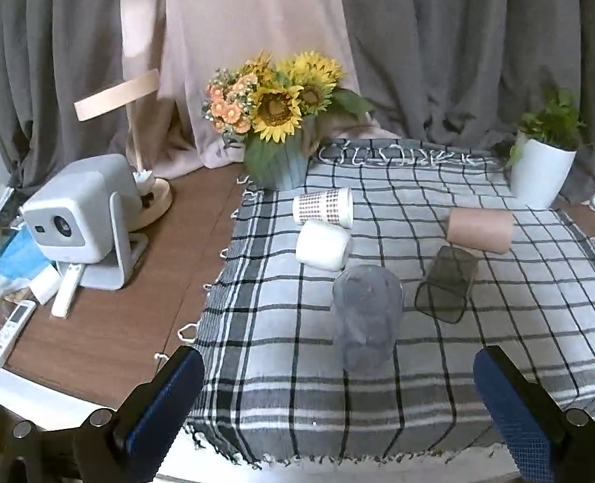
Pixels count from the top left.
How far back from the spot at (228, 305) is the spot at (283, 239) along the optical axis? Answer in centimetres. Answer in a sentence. The gap is 10.0 cm.
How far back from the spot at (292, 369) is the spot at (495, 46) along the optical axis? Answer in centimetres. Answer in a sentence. The gap is 13.6 cm.
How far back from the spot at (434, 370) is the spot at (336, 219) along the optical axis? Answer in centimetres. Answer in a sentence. The gap is 18.8 cm.
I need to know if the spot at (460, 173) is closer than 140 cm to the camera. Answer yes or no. Yes.
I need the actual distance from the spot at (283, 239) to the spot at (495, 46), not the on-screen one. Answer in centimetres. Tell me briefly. Just about 57.9 cm.
